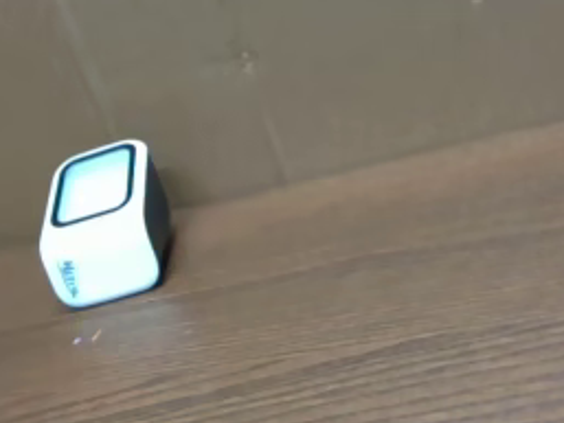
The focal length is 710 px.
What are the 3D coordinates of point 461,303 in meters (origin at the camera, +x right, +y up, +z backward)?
(0.104, -0.054, -0.416)

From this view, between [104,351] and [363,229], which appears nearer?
[104,351]

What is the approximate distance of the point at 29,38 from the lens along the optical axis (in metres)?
0.630

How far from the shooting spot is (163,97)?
63.3 cm

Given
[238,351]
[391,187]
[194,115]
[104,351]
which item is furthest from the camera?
[194,115]

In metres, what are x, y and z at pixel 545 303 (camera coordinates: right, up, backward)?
(0.143, -0.050, -0.393)

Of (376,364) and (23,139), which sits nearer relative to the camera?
(376,364)

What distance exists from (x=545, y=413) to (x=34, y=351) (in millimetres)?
366

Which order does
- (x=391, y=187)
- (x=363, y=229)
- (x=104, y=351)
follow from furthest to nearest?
(x=391, y=187), (x=363, y=229), (x=104, y=351)

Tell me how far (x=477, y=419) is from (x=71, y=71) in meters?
0.471

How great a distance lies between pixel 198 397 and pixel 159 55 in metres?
0.321

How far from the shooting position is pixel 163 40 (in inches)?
23.97

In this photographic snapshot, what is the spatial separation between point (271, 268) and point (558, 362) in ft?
0.743

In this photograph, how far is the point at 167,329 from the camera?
494mm

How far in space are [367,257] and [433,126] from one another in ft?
0.535

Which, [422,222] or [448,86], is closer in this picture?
[422,222]

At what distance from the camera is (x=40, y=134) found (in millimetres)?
676

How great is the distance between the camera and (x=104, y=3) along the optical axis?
602 mm

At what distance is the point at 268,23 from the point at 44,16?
0.200 meters

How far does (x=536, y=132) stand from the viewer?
1.897 feet

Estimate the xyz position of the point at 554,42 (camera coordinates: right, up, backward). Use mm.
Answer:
(208, 129, -554)

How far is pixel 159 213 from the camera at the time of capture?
0.593 meters

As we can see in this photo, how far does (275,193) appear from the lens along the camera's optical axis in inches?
25.17
